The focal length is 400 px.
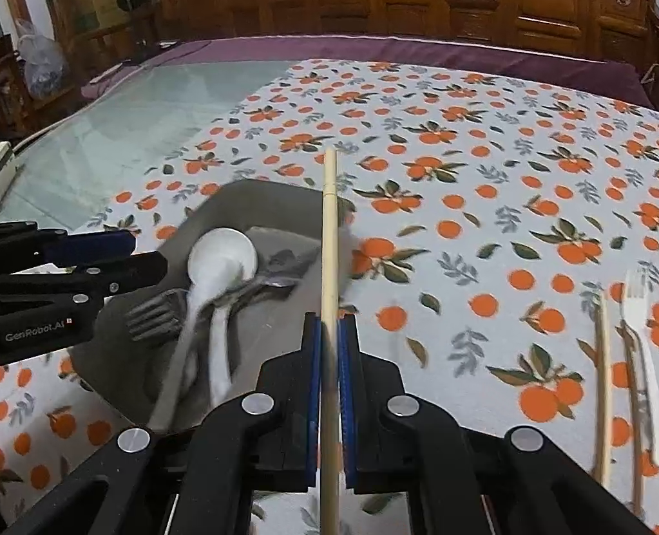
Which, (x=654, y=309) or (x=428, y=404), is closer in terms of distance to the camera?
(x=428, y=404)

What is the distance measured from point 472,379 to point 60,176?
2.148 feet

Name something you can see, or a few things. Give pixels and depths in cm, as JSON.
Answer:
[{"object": "white plastic fork", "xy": [644, 342], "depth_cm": 21.4}, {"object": "bamboo chopstick", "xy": [330, 246], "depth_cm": 15.2}, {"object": "dark fork", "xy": [151, 313], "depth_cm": 27.9}, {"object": "grey metal tray", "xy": [261, 197], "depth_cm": 33.3}]

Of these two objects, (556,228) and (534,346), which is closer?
(534,346)

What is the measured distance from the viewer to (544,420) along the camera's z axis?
0.670 ft

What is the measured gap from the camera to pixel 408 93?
535mm

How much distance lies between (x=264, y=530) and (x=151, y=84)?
3.018 ft

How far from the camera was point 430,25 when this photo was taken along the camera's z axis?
1.077 m

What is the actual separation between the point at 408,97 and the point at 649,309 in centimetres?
42.7

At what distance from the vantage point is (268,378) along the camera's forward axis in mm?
92

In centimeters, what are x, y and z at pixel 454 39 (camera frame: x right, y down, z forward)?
(40.1, -71.4, 106.3)

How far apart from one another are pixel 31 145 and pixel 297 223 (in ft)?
2.559

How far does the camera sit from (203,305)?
0.893 feet

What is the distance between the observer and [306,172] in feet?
1.368

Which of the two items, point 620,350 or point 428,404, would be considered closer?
point 428,404

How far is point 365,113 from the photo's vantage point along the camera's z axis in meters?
0.501

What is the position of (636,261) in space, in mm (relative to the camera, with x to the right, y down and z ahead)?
(264, 2, 267)

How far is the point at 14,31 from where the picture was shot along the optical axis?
1.293 m
